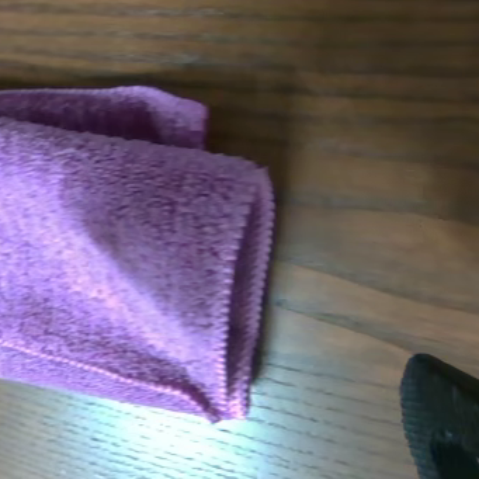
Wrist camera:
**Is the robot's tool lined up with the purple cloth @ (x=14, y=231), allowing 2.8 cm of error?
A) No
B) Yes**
A

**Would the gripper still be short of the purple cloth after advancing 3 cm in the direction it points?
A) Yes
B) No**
A

